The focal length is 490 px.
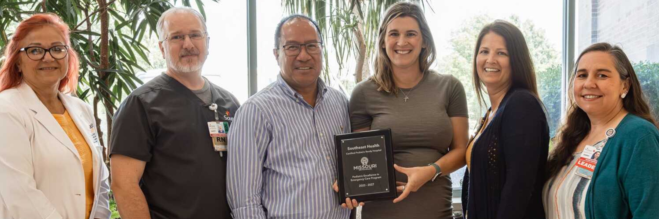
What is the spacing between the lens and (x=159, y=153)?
1.97 meters

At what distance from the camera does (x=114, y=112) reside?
10.5 feet

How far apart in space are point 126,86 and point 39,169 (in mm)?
1127

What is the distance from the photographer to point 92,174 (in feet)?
7.16

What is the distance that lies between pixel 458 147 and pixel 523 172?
15.8 inches

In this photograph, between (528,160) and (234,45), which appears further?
(234,45)

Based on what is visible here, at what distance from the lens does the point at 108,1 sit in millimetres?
3338

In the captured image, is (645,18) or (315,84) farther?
(645,18)

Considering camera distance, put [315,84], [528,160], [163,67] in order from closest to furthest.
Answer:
1. [528,160]
2. [315,84]
3. [163,67]

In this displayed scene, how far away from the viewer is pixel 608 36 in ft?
14.1

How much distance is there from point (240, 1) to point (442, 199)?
2633 mm

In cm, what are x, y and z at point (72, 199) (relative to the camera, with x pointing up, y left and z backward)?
(-37, 105, -200)

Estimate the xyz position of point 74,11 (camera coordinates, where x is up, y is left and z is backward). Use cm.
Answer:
(60, 155, -297)

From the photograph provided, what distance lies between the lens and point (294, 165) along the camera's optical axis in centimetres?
197

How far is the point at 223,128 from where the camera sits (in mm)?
2078

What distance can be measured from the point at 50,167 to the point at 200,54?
74cm

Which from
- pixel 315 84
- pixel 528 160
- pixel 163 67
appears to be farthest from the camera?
pixel 163 67

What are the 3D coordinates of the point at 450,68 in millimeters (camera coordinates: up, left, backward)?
(356, -1061, -4308)

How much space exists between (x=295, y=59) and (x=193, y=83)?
0.46 metres

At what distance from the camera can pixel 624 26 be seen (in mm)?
4280

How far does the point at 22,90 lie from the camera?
1980mm

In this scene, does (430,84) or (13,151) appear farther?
(430,84)

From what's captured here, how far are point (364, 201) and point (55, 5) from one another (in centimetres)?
222
